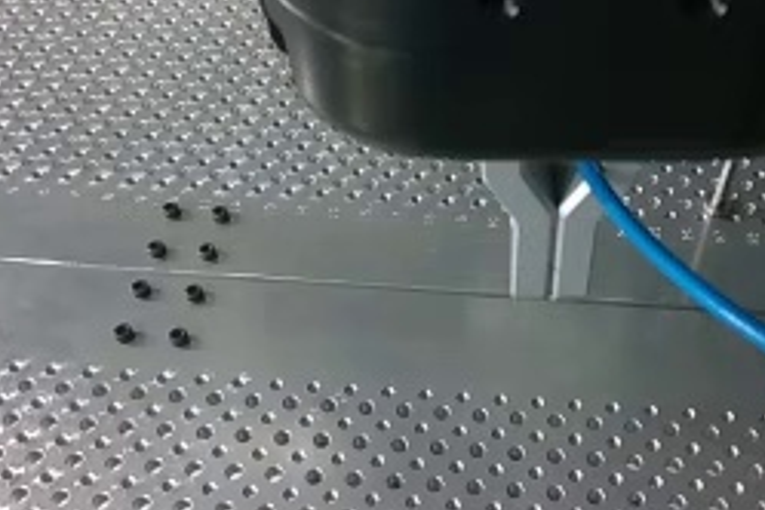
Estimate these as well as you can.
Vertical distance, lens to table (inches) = 17
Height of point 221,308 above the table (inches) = 0
